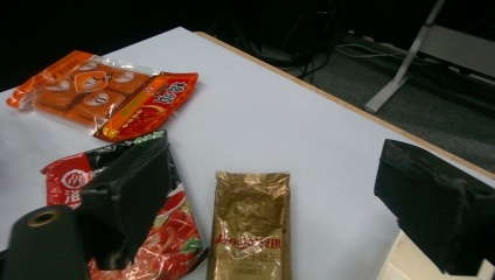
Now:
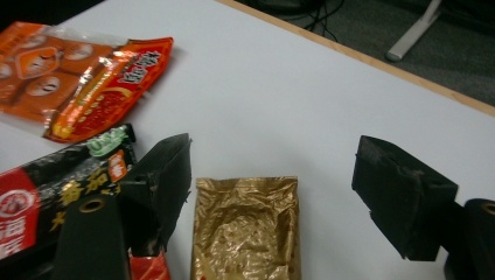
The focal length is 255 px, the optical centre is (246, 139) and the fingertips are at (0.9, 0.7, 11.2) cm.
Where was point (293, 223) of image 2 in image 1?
[286, 203]
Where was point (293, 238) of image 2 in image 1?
[285, 212]
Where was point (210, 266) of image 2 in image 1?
[227, 226]
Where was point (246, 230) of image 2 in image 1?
[252, 206]
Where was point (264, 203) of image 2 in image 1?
[265, 191]
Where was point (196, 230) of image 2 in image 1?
[216, 204]
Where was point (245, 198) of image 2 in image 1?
[251, 188]
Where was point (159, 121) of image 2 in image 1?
[185, 132]
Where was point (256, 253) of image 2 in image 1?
[259, 220]
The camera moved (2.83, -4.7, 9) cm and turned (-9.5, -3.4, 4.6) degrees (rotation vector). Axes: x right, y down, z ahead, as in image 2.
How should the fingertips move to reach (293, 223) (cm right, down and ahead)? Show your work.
Match in image 1: (286, 203)
Lens distortion: small
Corrected for the turn = (286, 203) rotated by (9.5, 3.4, -4.6) degrees = (304, 156)
Parallax in y = 156 - 223 = -67 px
Pixels from centre = 156 - 139 = 17 px
Depth = (focal length × move down - pixels from centre × move ahead) / parallax = (255 × (-4.7) - 17 × 9) / (-67) = (-1198.5 - 153) / (-67) = -1351.5 / (-67) = 20.2 cm
Right of the camera = (x - centre x) × depth / focal length = (293 - 246) × 20.2 / 255 = 3.7 cm
Down from the camera = (y - centre y) × depth / focal length = (223 - 139) × 20.2 / 255 = 6.7 cm
From the fingertips = (right, down, depth) - fingertips = (3.7, 6.7, 20.2) - (0.9, 0.7, 11.2) = (2.8, 6.0, 9.0) cm
If I closed now, would that point be between the fingertips? no
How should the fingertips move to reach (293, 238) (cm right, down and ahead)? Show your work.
Match in image 1: (285, 212)
Lens distortion: small
Corrected for the turn = (285, 212) rotated by (9.5, 3.4, -4.6) degrees = (303, 165)
Parallax in y = 165 - 238 = -73 px
Pixels from centre = 165 - 139 = 26 px
Depth = (focal length × move down - pixels from centre × move ahead) / parallax = (255 × (-4.7) - 26 × 9) / (-73) = (-1198.5 - 234) / (-73) = -1432.5 / (-73) = 19.6 cm
Right of the camera = (x - centre x) × depth / focal length = (293 - 246) × 19.6 / 255 = 3.6 cm
Down from the camera = (y - centre y) × depth / focal length = (238 - 139) × 19.6 / 255 = 7.6 cm
From the fingertips = (right, down, depth) - fingertips = (3.6, 7.6, 19.6) - (0.9, 0.7, 11.2) = (2.7, 6.9, 8.4) cm
If I closed now, would that point be between the fingertips? no
